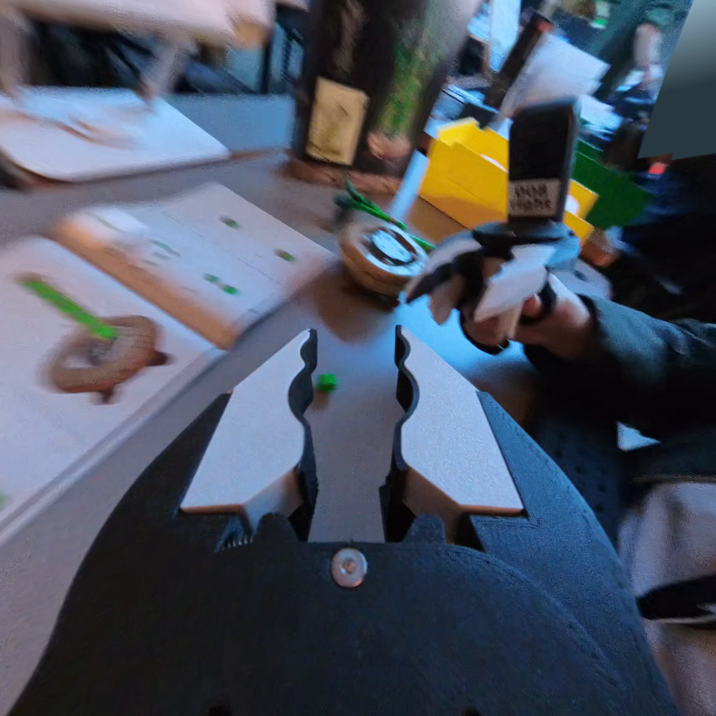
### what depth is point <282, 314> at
290 millimetres or so.

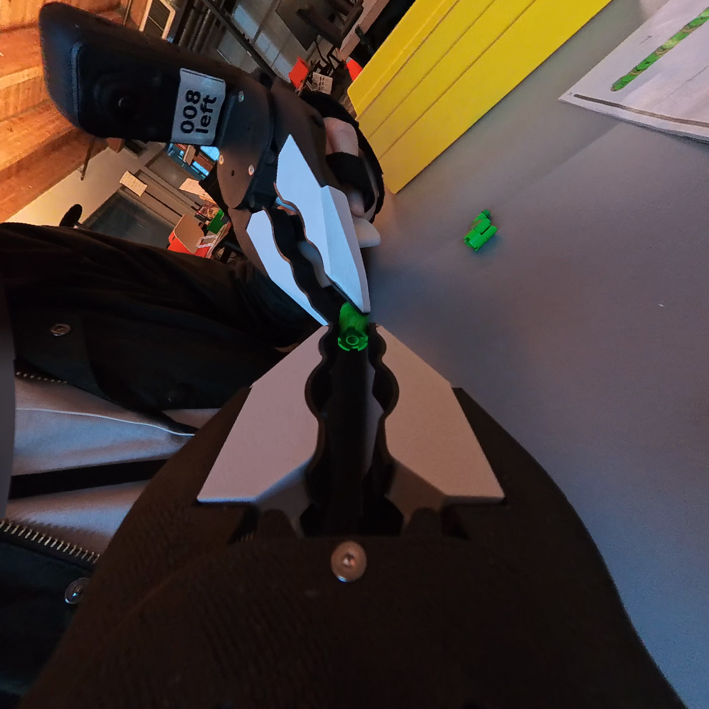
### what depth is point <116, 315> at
273 millimetres or so.

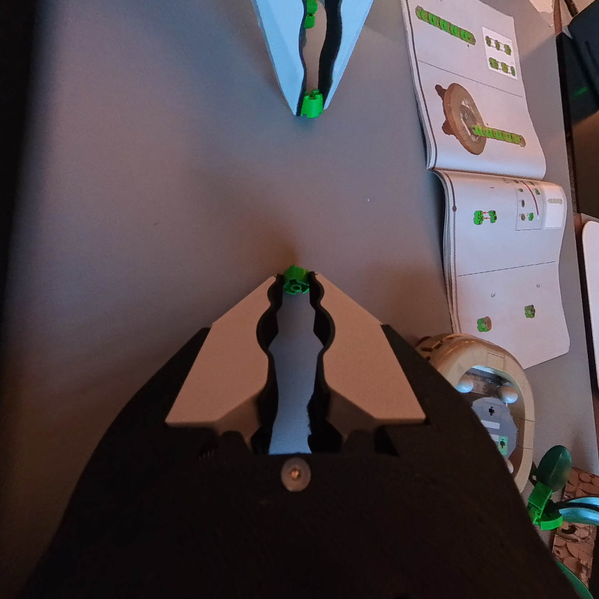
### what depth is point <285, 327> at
156 millimetres or so.

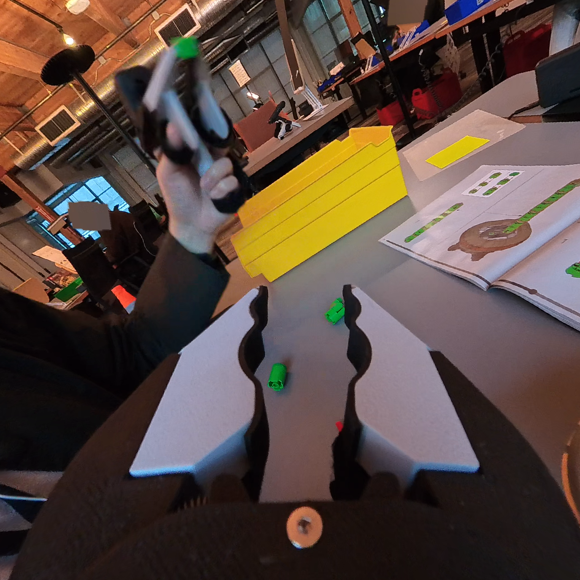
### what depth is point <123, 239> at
3173 millimetres or so.

